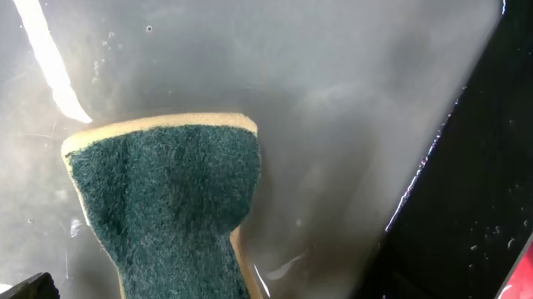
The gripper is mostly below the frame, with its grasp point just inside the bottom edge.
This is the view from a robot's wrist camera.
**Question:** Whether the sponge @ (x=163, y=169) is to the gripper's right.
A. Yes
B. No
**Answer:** B

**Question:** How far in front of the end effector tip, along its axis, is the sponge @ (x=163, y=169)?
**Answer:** 0.8 cm

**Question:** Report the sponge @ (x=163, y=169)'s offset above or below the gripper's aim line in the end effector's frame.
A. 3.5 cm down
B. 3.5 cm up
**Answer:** B

